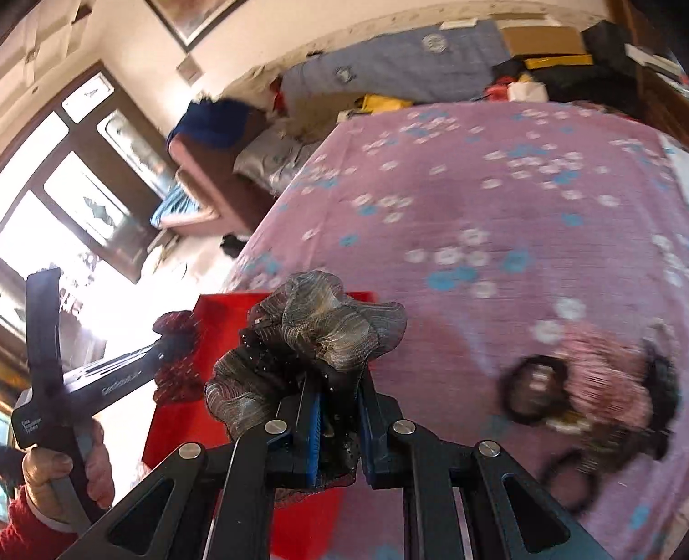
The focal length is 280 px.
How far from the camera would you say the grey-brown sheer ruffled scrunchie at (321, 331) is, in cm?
11.0 cm
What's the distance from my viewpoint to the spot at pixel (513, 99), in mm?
736 mm
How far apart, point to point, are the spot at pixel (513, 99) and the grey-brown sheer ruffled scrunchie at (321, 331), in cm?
113.7 cm
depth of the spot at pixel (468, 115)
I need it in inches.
16.7 in
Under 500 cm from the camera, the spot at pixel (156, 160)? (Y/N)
Y
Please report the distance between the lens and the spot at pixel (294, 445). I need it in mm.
70 mm
